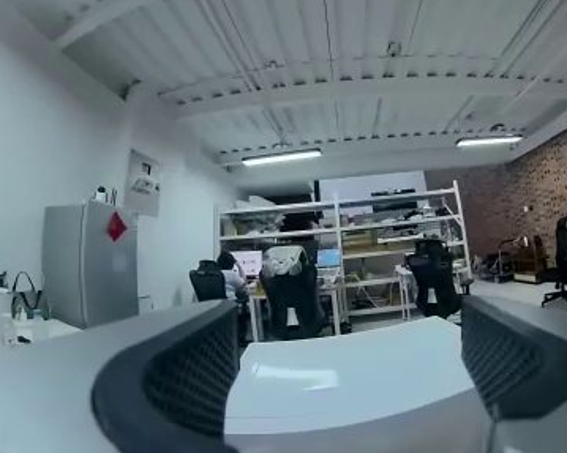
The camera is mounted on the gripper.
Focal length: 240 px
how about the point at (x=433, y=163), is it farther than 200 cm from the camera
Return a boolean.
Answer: true
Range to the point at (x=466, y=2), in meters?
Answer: 1.095 m
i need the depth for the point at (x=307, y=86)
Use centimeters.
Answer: 261.6 cm
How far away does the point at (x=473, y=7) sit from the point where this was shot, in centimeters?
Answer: 111.6 cm
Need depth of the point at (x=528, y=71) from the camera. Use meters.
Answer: 1.594 m
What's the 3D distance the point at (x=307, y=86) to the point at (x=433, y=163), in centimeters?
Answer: 305.2 cm
